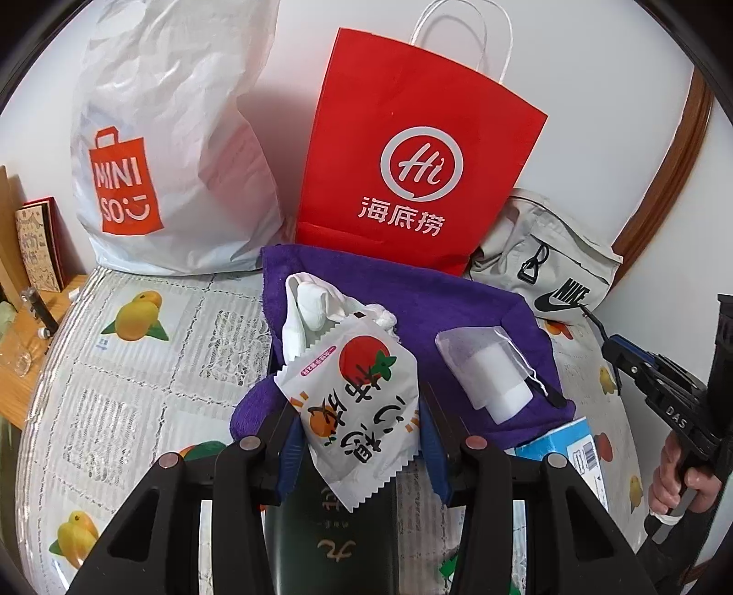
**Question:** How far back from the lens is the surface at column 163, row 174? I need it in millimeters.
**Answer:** The camera is 152 mm from the surface at column 163, row 174.

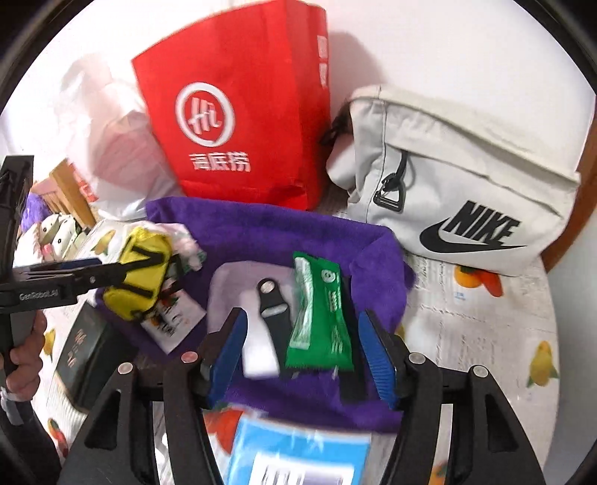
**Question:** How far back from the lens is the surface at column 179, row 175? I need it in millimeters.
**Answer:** The camera is 311 mm from the surface at column 179, row 175.

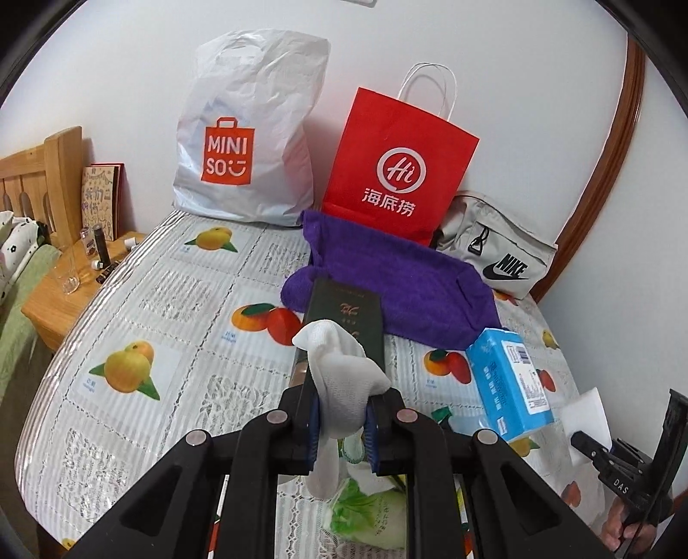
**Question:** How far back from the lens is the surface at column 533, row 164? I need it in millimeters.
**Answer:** The camera is 476 mm from the surface at column 533, row 164.

